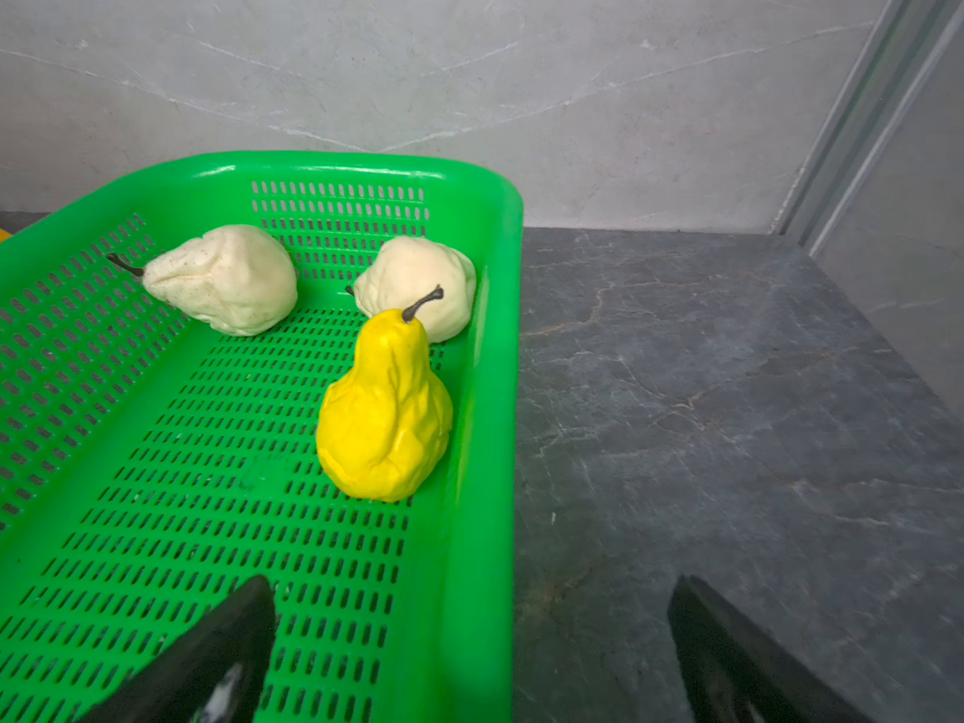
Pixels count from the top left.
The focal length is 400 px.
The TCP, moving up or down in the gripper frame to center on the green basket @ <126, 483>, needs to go 6.3 cm down.
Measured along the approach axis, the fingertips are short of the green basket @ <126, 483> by 10.3 cm.
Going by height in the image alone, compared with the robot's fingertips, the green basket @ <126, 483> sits higher.
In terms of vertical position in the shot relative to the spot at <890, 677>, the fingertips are further up.
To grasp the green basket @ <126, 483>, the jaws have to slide left.
